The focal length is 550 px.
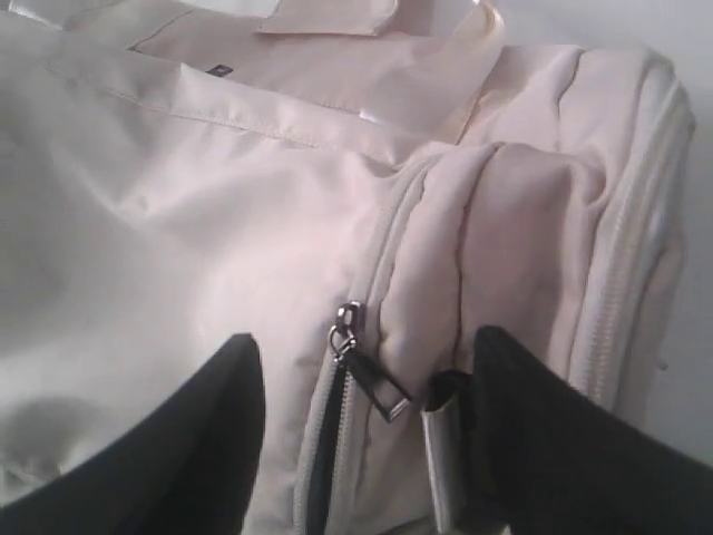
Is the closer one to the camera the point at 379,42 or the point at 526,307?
the point at 526,307

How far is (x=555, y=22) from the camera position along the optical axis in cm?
37.0

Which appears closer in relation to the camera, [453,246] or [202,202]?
[453,246]

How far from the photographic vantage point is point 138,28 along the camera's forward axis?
42.3 cm

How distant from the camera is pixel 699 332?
305 millimetres

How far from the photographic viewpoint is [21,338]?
310 mm

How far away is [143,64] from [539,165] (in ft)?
0.917

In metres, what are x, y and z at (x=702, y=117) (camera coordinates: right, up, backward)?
(0.206, 0.075, -0.329)

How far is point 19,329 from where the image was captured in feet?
1.028

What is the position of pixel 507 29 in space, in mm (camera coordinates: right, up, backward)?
(105, 148, -380)

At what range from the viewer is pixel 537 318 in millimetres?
183

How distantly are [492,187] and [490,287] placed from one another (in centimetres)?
3.3

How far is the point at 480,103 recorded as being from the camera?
1.093 feet

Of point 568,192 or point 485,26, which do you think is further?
point 485,26

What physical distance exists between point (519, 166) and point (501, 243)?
0.026m

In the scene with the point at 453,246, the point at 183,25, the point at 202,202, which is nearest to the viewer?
the point at 453,246

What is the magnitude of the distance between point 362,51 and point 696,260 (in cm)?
25.2

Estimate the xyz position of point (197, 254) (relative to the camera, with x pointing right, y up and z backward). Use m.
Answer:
(-0.084, -0.005, -0.294)

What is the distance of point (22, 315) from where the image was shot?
1.039ft

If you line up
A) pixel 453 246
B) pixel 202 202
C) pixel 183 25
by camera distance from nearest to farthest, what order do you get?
pixel 453 246, pixel 202 202, pixel 183 25

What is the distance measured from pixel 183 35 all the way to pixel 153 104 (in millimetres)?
106

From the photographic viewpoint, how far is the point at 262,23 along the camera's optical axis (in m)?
0.437

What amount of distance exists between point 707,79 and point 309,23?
27.2 centimetres
